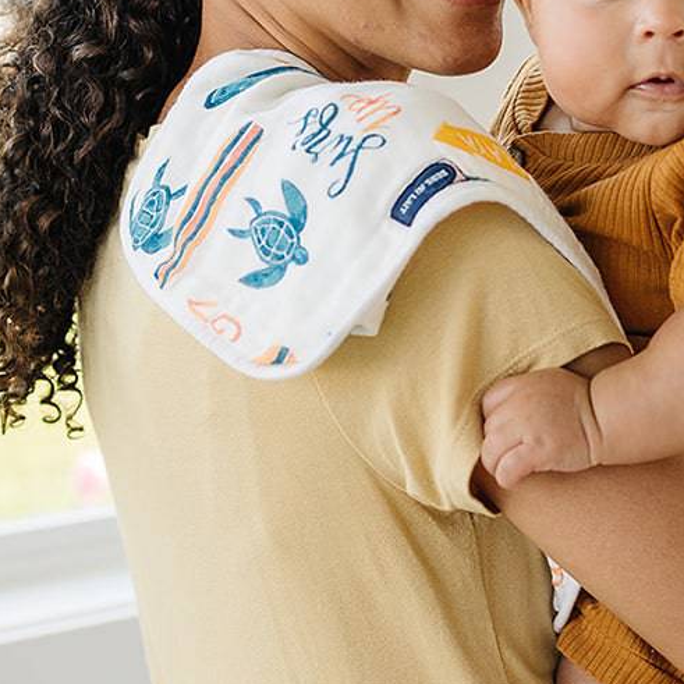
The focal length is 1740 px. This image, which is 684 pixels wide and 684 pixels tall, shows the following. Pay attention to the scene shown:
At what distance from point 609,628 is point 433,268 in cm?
25

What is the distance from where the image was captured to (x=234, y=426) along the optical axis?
0.91 metres

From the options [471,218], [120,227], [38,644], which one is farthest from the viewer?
[38,644]

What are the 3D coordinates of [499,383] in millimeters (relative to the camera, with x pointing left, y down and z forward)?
(-75, 20, 825)

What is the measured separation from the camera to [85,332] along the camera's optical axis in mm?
1091

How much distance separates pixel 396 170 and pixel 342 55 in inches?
12.2

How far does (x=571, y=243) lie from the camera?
861 millimetres

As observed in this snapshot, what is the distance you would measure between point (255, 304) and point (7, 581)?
136 cm

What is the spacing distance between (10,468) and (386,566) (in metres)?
1.37

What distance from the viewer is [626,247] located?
968mm

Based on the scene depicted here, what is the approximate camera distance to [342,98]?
2.85 feet

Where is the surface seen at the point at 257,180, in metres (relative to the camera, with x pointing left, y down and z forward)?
(0.04, -0.08, 0.86)

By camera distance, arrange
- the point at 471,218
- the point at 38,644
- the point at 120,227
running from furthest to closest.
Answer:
the point at 38,644 → the point at 120,227 → the point at 471,218

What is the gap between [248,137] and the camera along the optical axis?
0.89 meters

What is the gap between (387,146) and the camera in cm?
83

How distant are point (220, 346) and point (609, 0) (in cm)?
32

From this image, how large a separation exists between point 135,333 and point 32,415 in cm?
130

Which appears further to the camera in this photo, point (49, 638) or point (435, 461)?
point (49, 638)

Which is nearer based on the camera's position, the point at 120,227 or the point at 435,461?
the point at 435,461

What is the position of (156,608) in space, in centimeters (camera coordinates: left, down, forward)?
(11, 16, 105)

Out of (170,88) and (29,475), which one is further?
(29,475)

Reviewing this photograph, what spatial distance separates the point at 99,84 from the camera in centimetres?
109

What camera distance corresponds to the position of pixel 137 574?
107 centimetres
